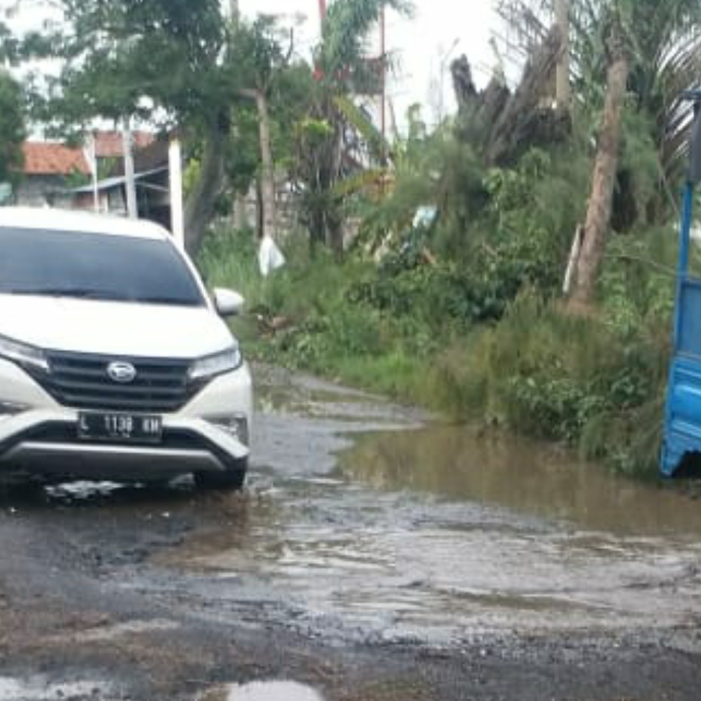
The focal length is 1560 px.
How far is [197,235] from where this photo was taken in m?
31.4

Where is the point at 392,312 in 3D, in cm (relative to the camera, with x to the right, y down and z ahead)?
(55, -50, 2032)

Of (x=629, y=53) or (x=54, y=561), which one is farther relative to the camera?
(x=629, y=53)

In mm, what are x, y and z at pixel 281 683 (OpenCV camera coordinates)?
(-266, 1286, 5991)

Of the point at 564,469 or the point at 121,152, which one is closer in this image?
the point at 564,469

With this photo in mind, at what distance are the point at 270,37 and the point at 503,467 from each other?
18.8m

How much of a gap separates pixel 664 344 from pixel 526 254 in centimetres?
596

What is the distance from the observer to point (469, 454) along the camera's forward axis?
1278 cm

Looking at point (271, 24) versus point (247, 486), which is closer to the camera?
point (247, 486)

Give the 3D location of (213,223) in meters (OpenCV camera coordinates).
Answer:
(-3.32, -3.08, 38.26)

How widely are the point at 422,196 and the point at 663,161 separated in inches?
155

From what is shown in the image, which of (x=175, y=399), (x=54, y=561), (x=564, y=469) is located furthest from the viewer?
(x=564, y=469)

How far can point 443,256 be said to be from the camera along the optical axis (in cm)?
2004

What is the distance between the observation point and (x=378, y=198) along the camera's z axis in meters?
23.8

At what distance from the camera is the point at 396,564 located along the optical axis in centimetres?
828

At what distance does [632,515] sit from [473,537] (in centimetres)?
149

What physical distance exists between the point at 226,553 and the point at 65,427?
1.54m

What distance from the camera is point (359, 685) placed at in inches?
234

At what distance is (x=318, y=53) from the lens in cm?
2850

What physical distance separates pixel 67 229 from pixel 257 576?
402 centimetres

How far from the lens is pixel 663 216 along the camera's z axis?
58.1 feet

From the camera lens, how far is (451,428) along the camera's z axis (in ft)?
47.0

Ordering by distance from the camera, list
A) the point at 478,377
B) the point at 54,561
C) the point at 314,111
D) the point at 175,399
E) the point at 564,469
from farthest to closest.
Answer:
1. the point at 314,111
2. the point at 478,377
3. the point at 564,469
4. the point at 175,399
5. the point at 54,561
